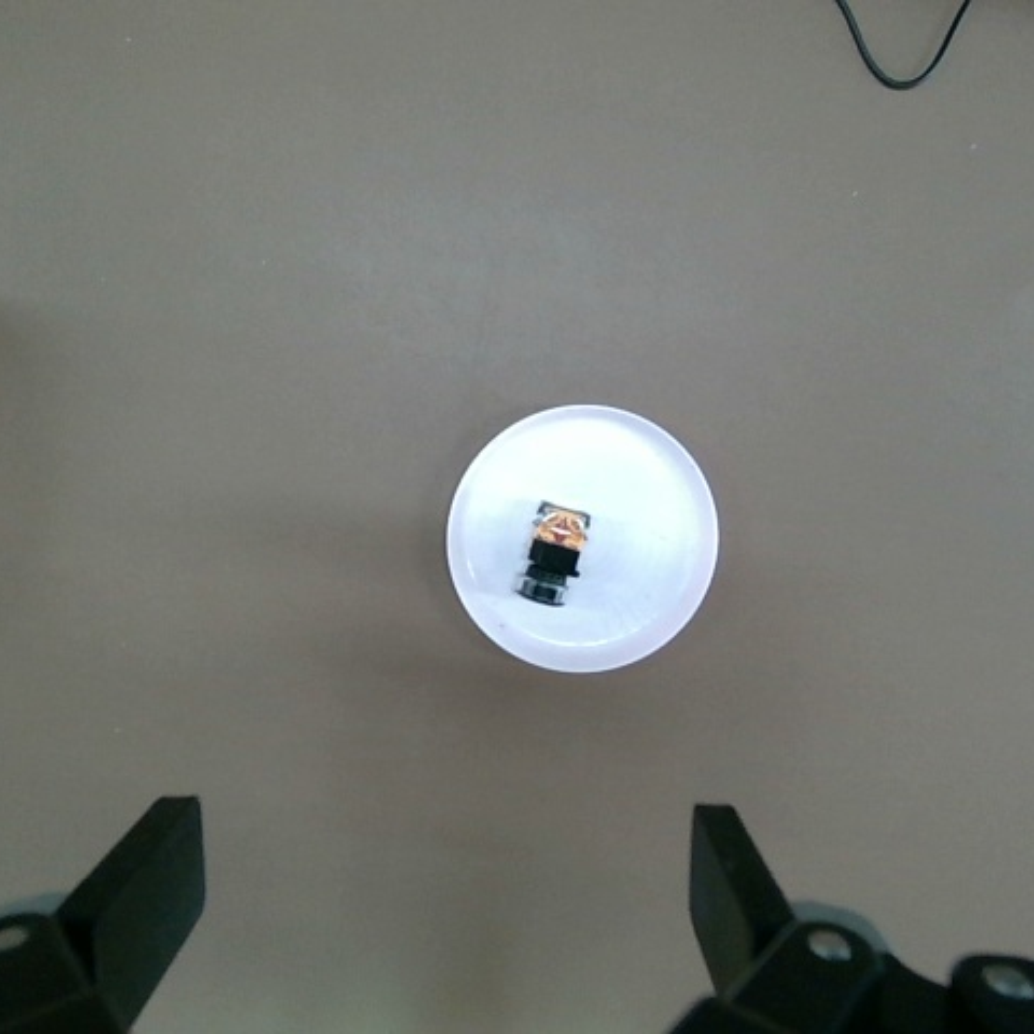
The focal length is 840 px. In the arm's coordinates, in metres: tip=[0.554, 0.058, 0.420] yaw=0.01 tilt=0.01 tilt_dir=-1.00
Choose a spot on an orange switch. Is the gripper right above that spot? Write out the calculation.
Orange switch: at (556, 552)
Spot straight below the gripper: (485, 532)
Error right in the picture ~ 0.048 m
Error up in the picture ~ -0.010 m
Picture right, in the arm's axes = (cos(yaw), sin(yaw)) = (cos(0.01), sin(0.01)) = (1.000, 0.010)
Picture up, in the arm's axes = (-sin(yaw), cos(yaw)) = (-0.010, 1.000)
Move = error right * picture right + error up * picture up = 0.048 * (1.000, 0.010) + (-0.010) * (-0.010, 1.000) = (0.048, -0.010) m
Goal = tip + move = (0.554, 0.058) + (0.048, -0.010) = (0.602, 0.048) m
Distance to move = sqrt(0.048**2 + (-0.010)**2) = 0.049 m
Lined up (within 0.02 m)? 0.049 >= 0.02, so no
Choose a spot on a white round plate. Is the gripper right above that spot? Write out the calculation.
White round plate: at (643, 582)
Spot straight below the gripper: (485, 532)
Error right in the picture ~ 0.111 m
Error up in the picture ~ -0.037 m
Picture right, in the arm's axes = (cos(yaw), sin(yaw)) = (cos(0.01), sin(0.01)) = (1.000, 0.010)
Picture up, in the arm's axes = (-sin(yaw), cos(yaw)) = (-0.010, 1.000)
Move = error right * picture right + error up * picture up = 0.111 * (1.000, 0.010) + (-0.037) * (-0.010, 1.000) = (0.111, -0.036) m
Goal = tip + move = (0.554, 0.058) + (0.111, -0.036) = (0.665, 0.022) m
Distance to move = sqrt(0.111**2 + (-0.036)**2) = 0.117 m
Lined up (within 0.02 m)? 0.117 >= 0.02, so no
